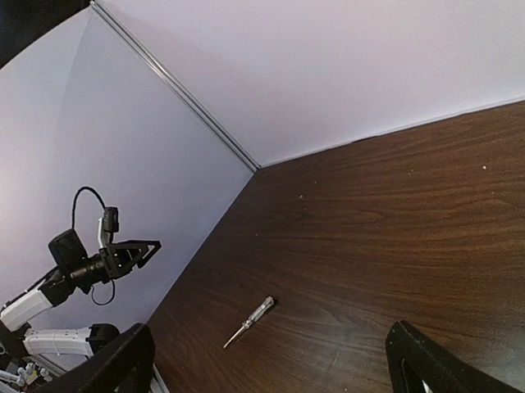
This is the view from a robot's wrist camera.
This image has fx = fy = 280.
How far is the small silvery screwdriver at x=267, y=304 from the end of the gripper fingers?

380 mm

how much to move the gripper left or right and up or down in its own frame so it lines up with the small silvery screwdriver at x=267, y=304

2 mm left; 264 mm down

